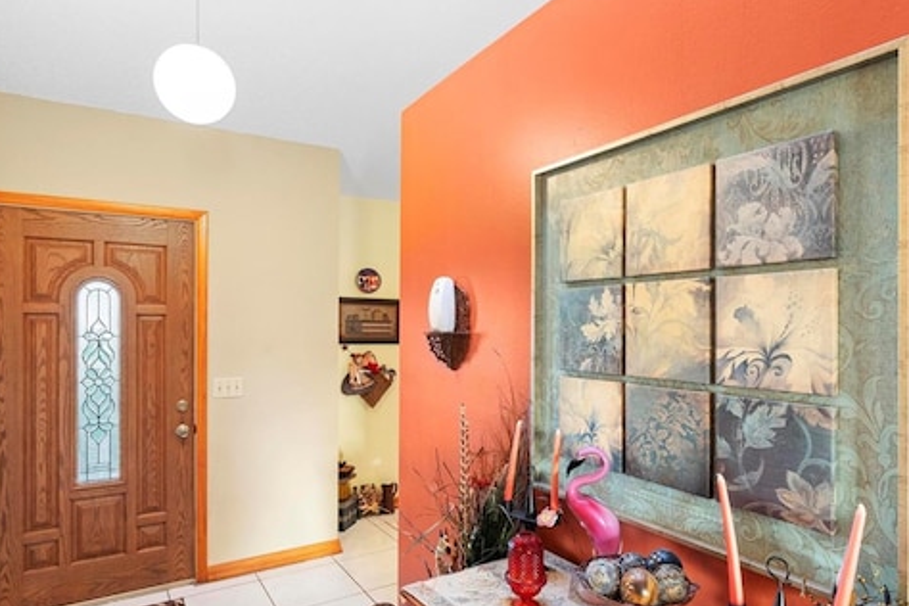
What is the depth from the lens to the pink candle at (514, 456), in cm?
159.9
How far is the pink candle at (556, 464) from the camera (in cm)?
156.3
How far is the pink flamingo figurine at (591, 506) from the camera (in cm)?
146.2
